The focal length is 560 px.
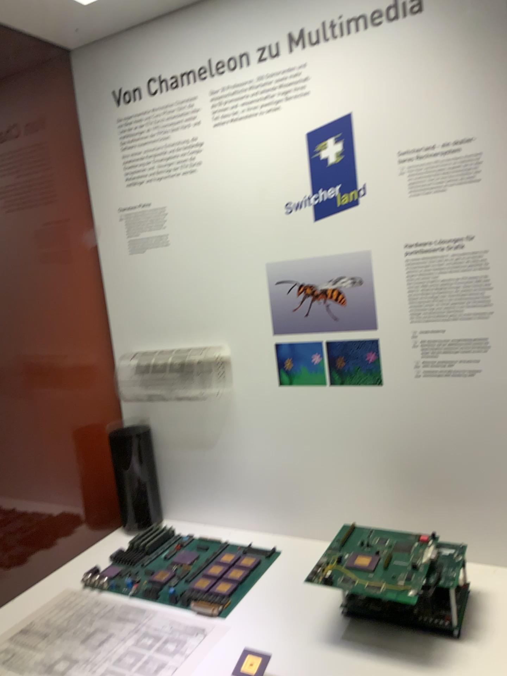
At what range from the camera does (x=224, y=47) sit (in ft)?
3.51

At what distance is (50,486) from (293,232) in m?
1.15

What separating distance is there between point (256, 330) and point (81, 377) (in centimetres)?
64

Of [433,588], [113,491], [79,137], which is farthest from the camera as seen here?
[113,491]

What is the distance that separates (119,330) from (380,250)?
82cm

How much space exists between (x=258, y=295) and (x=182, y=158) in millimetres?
381

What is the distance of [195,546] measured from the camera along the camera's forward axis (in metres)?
1.15

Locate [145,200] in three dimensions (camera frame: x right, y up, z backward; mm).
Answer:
(-228, 277, -1191)

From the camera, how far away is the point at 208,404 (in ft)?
3.60

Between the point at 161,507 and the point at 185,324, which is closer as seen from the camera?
the point at 185,324

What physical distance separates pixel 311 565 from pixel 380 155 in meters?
0.74

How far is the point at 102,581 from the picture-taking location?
106 centimetres

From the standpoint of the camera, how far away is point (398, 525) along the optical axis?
0.88 meters

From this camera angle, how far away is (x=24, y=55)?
1.30m

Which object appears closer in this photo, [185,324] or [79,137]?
[185,324]

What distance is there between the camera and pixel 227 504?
1.19m

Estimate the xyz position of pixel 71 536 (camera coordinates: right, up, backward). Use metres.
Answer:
(-0.49, -0.55, -1.51)

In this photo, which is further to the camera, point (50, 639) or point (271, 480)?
point (271, 480)

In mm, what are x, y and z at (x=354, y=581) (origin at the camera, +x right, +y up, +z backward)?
(155, -383, -855)

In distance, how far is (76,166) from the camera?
4.32 feet

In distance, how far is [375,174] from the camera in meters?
0.65

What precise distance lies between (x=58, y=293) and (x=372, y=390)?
94 centimetres

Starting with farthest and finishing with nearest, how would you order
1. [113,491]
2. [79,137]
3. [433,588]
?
[113,491]
[79,137]
[433,588]
